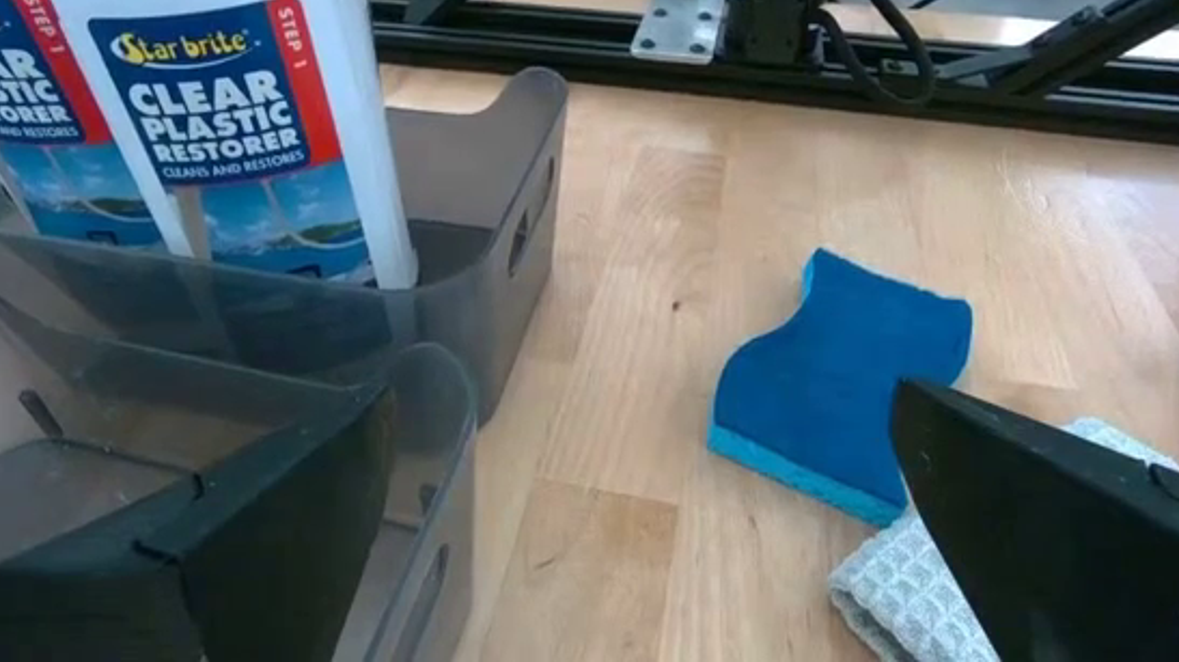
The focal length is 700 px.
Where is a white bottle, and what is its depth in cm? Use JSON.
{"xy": [212, 33], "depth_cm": 16.7}
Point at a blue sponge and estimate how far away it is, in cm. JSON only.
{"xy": [878, 331], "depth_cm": 26.1}
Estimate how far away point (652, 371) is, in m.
0.268
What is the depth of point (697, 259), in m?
0.317
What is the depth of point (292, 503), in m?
0.075
